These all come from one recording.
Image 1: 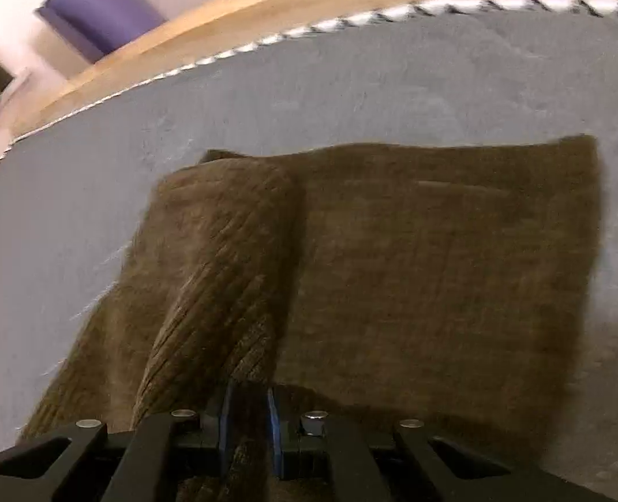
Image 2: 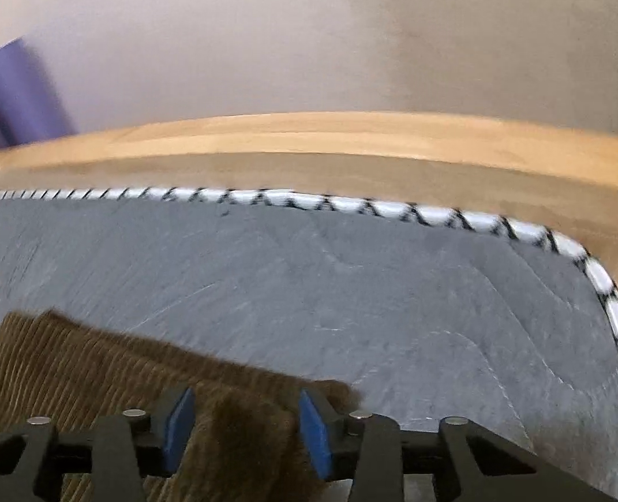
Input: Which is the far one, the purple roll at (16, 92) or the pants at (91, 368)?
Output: The purple roll
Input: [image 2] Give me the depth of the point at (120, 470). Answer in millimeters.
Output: 64 millimetres
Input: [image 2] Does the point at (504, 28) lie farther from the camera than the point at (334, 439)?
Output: Yes
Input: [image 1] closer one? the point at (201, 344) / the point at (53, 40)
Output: The point at (201, 344)
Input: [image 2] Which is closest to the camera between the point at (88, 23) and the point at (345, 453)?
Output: The point at (345, 453)
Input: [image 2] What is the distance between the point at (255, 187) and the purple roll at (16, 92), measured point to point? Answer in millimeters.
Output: 844 millimetres
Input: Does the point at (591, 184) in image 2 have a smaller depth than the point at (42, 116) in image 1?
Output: Yes
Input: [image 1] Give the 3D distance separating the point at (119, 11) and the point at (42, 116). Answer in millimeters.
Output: 310 millimetres
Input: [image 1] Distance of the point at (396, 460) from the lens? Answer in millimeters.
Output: 81 millimetres
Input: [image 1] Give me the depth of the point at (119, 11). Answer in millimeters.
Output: 831 millimetres
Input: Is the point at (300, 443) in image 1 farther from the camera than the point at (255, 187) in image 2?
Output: No
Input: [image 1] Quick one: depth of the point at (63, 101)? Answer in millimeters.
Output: 661 millimetres
